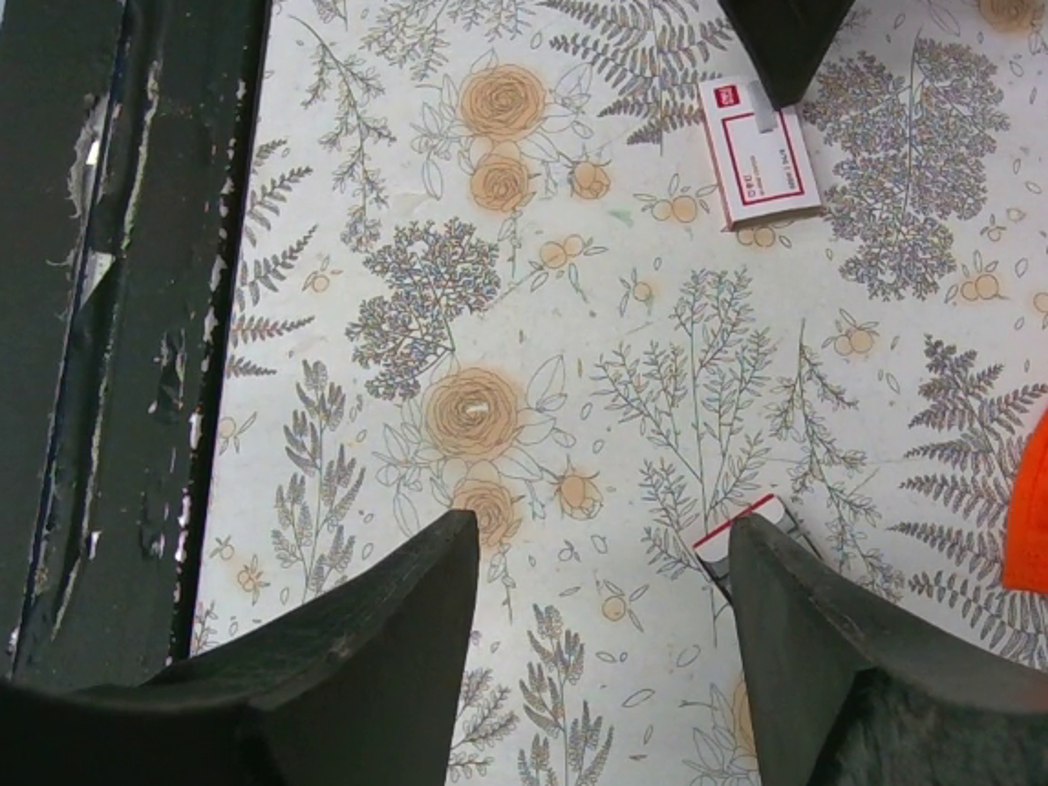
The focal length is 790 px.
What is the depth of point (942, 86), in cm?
35.5
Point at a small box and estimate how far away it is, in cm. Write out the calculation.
Position in the image: (761, 165)
Opposite edges: (712, 157), (802, 137)
Size in pixels = √((802 - 712)² + (157 - 137)²) = 92 px
True size ≈ 4.0 cm
Depth = focal length × true size / size in pixels = 790 × 4.0 / 92 = 34.3 cm
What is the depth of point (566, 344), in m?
0.334
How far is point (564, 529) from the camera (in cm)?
31.7
